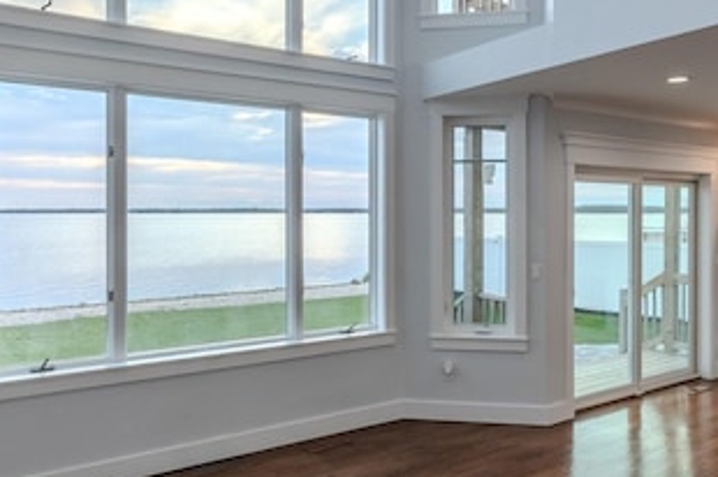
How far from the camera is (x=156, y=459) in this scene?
13.6 feet

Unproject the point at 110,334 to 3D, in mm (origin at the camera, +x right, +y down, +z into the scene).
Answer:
(-1470, 573, 4048)

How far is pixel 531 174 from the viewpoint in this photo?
478cm

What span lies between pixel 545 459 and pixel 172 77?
3408mm

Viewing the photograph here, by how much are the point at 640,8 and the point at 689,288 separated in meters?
3.70

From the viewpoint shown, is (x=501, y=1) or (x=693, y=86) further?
(x=501, y=1)

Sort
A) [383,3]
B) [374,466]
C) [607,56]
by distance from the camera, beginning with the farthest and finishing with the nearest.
[383,3] > [374,466] > [607,56]

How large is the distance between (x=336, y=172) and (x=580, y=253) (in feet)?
7.08

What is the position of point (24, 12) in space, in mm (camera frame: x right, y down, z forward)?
(-1817, -1249, 3707)

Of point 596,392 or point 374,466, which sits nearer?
point 374,466

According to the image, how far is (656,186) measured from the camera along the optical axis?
18.4 feet

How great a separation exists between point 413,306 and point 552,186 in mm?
1421

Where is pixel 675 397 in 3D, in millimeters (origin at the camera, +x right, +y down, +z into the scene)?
(2790, 1391, 5390)

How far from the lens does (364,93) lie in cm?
478

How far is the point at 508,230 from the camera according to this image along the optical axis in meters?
4.86

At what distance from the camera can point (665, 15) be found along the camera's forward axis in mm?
2955

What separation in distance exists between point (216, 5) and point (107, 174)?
1.33 meters

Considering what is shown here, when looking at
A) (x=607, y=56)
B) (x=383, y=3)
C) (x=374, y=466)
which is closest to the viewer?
(x=607, y=56)

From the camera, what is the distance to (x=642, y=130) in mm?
5251

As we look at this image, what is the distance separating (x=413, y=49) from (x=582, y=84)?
137 cm

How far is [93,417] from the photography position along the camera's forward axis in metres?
3.96

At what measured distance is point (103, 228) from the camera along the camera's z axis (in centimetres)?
401
